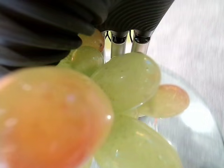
Range to the spot at (20, 96)? roughly 68 millimeters
Range to the spot at (113, 74)? roughly 79 millimeters
Range to the spot at (53, 137)? roughly 59 millimeters
Range to the spot at (124, 162)? roughly 73 millimeters
Range to the spot at (165, 106)? roughly 114 millimeters
